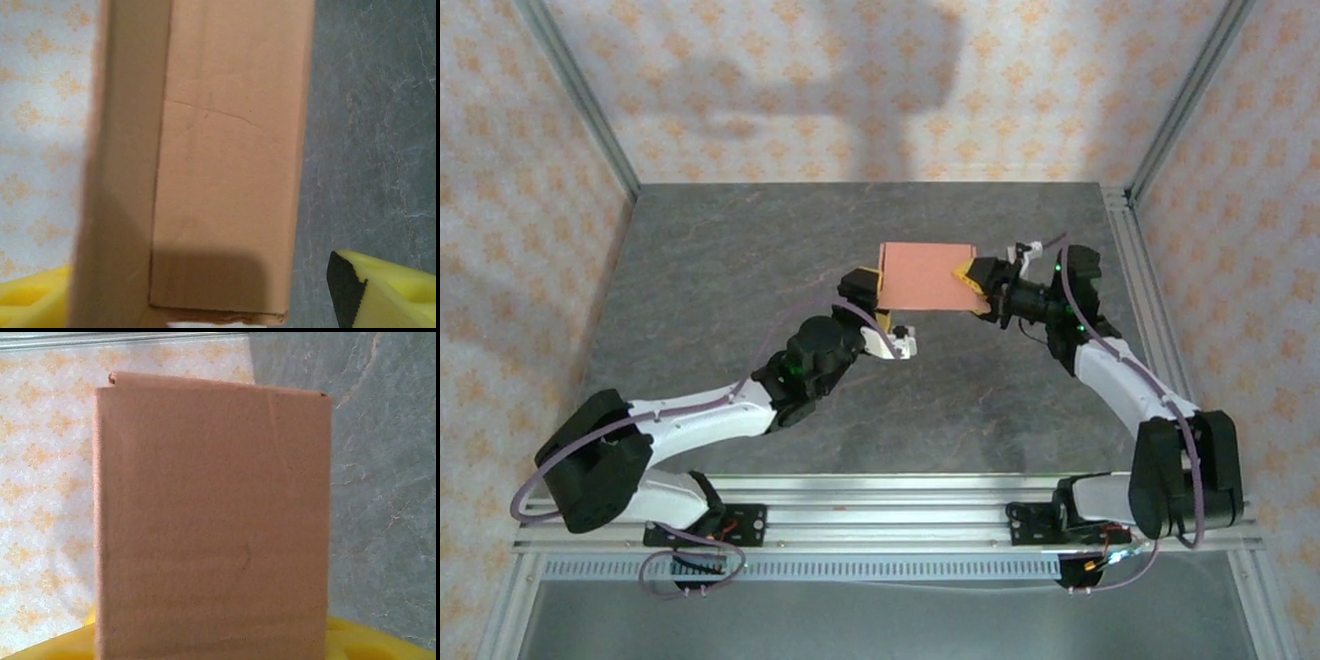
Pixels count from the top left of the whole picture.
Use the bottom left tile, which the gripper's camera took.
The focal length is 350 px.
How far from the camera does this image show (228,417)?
0.194ft

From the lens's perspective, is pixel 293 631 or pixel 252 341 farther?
pixel 252 341

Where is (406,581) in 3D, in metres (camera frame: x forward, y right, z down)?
(0.367, 0.200, 0.091)

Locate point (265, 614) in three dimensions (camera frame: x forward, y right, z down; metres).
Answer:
(0.064, 0.009, 0.022)

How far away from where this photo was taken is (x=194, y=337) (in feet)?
2.702

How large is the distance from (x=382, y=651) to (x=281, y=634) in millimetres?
23

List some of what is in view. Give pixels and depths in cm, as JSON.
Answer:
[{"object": "cardboard", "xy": [211, 552], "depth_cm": 6.1}]

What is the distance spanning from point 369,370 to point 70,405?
0.653 metres

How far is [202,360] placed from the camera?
83.3 centimetres

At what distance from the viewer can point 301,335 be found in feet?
1.782

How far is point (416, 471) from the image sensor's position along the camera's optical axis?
33.0 cm

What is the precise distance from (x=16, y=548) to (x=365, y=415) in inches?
29.63

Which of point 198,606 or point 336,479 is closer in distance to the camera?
point 198,606

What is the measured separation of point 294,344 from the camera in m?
0.571

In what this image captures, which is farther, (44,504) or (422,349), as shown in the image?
(44,504)

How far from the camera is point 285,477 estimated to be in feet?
0.204

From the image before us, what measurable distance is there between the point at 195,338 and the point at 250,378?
16.2 cm

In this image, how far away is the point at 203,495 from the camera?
0.197 feet
